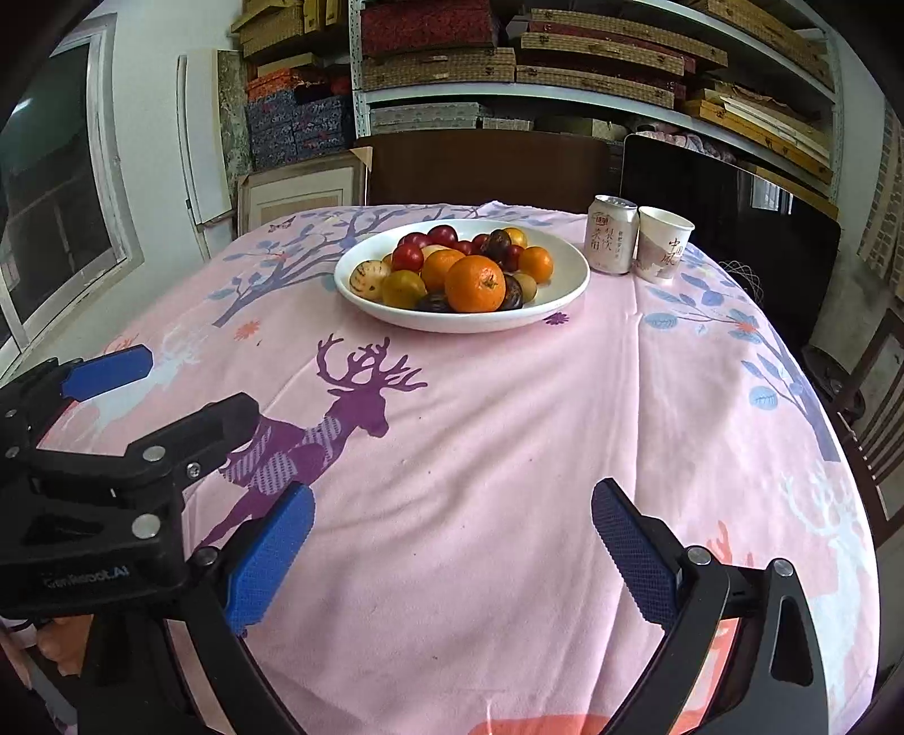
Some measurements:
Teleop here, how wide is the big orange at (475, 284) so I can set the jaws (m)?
0.042
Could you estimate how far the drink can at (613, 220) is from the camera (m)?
0.334
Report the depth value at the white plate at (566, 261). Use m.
0.344
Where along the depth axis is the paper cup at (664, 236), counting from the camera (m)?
0.316
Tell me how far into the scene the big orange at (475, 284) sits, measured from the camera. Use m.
0.230
